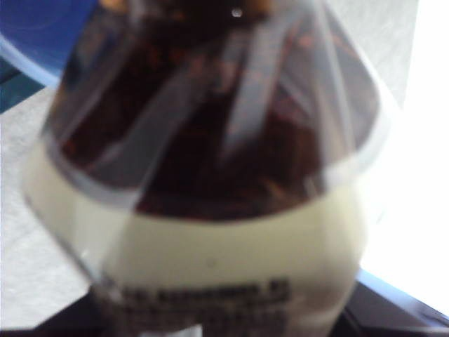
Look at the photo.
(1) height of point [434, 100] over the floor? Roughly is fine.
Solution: 6 cm
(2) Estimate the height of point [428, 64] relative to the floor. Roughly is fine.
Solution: 4 cm
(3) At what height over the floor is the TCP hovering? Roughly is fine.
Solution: 14 cm
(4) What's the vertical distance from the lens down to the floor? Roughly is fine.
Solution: 20 cm
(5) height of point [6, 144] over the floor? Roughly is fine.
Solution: 0 cm
